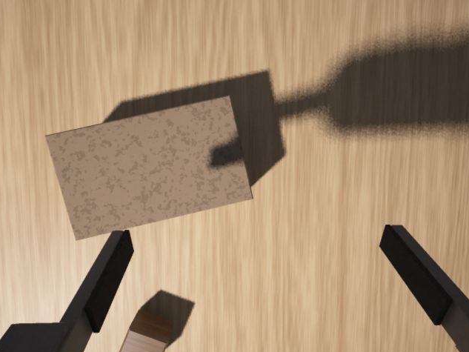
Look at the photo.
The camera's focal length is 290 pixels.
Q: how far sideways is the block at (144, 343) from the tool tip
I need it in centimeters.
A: Left: 7.1 cm.
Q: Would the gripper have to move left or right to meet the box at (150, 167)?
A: Left.
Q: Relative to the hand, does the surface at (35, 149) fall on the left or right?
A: Left.
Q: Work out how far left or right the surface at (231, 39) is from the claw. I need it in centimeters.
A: Left: 0.9 cm.
